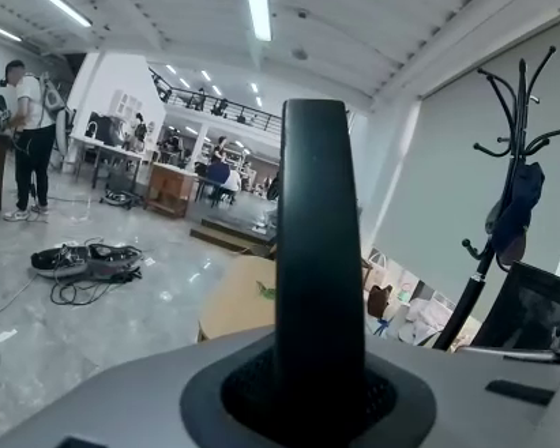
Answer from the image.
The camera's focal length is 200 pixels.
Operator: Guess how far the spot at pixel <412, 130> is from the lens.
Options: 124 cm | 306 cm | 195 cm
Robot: 195 cm
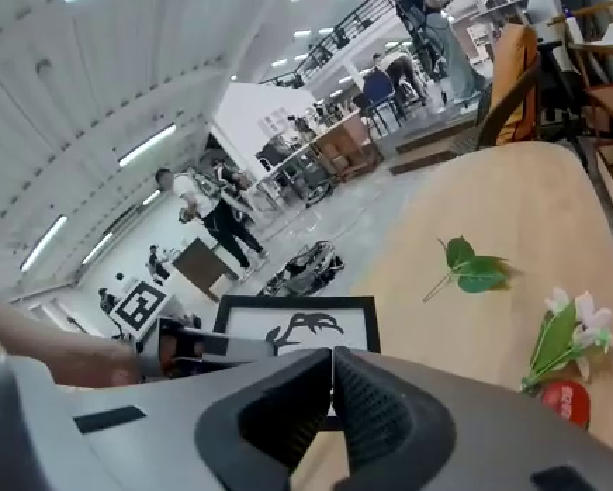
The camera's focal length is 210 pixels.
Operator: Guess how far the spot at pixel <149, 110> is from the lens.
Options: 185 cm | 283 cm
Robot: 283 cm
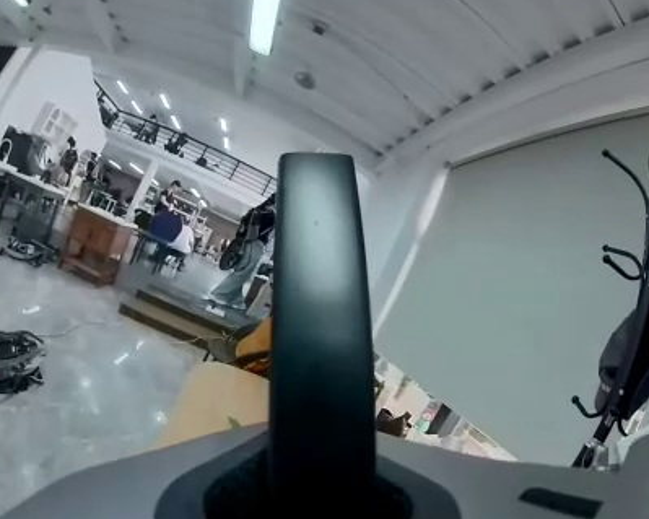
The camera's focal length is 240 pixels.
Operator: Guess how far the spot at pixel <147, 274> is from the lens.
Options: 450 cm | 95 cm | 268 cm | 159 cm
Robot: 268 cm
